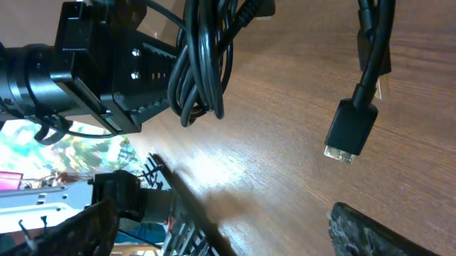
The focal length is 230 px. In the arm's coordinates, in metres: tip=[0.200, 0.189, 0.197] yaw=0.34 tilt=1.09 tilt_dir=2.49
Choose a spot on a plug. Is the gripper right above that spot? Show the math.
Plug: at (350, 131)
Going straight down, the gripper lands at: (379, 221)
Gap right in the image ≈ 0.045 m, ignoring height (the point only appears left of the landing spot because of the viewpoint)
Gap up in the image ≈ 0.031 m
Image right, in the arm's axes = (cos(yaw), sin(yaw)) = (cos(0.34), sin(0.34)) = (0.943, 0.333)
Image up, in the arm's axes = (-sin(yaw), cos(yaw)) = (-0.333, 0.943)
Move = gap right · image right + gap up · image up = 0.045 · (0.943, 0.333) + 0.031 · (-0.333, 0.943) = (0.032, 0.044) m
New position = tip + move = (0.200, 0.189) + (0.032, 0.044) = (0.232, 0.233) m
Length of the move = √(0.032² + 0.044²) = 0.054 m
Lined up (within 0.02 m)? 0.054 ≥ 0.02, so no
